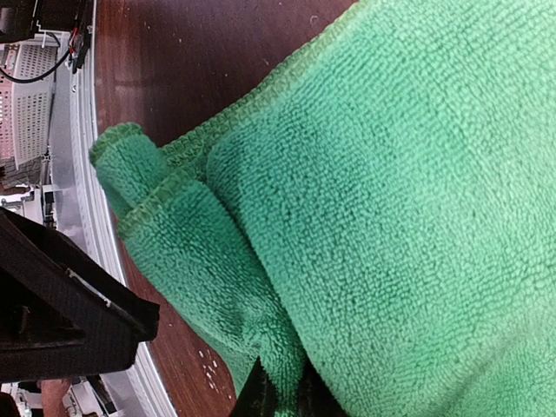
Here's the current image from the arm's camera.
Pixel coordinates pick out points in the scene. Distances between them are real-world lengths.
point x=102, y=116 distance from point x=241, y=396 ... 26.4 cm
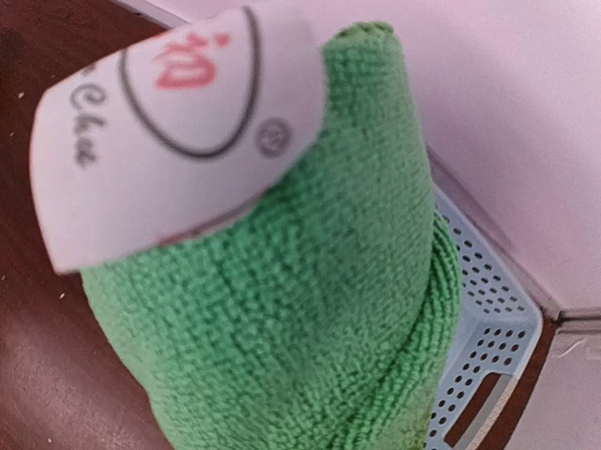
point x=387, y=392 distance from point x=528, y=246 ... 34.1 cm
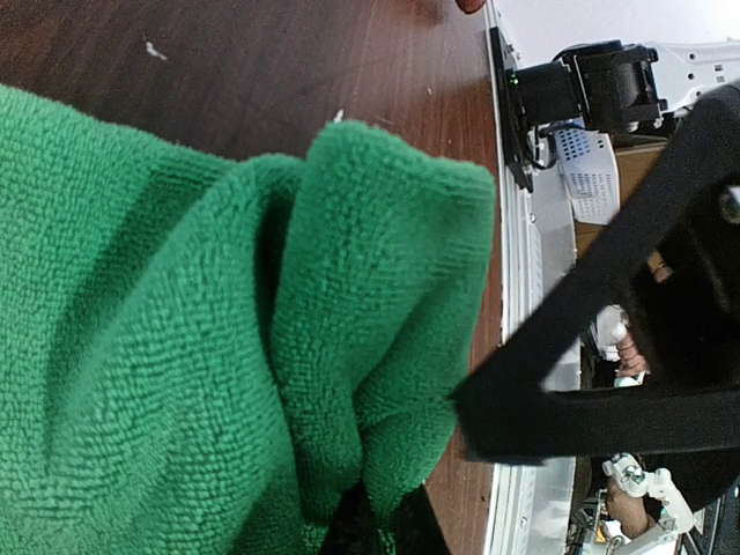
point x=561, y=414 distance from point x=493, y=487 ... 20.7 cm
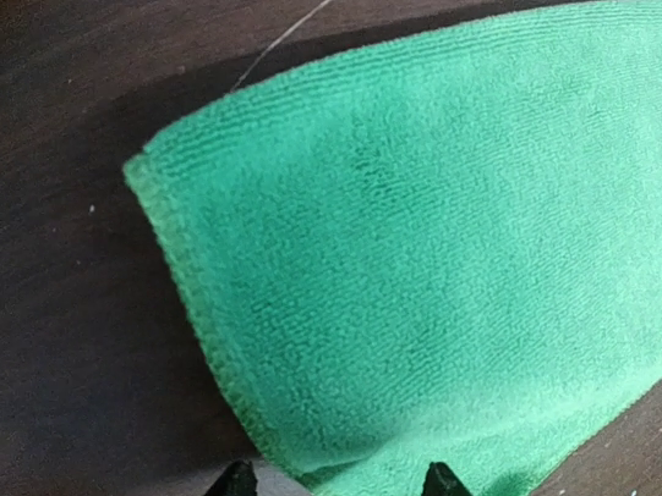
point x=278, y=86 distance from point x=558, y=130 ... 8.4 cm
